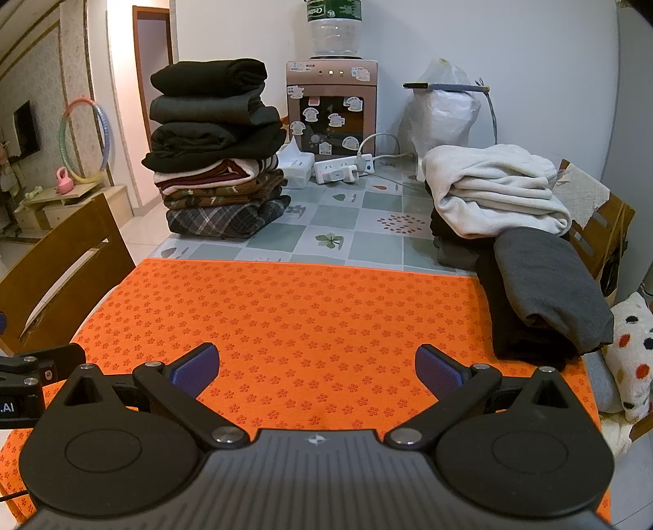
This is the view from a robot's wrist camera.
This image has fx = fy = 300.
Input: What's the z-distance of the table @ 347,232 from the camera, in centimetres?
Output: 58.8 centimetres.
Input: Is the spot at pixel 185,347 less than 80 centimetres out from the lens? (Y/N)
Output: Y.
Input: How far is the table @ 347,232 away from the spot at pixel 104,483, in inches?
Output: 22.7 inches.
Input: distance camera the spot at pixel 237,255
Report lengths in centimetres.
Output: 53.4 centimetres.
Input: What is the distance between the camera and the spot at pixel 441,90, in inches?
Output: 22.9 inches.
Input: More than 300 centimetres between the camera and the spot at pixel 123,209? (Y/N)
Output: N.
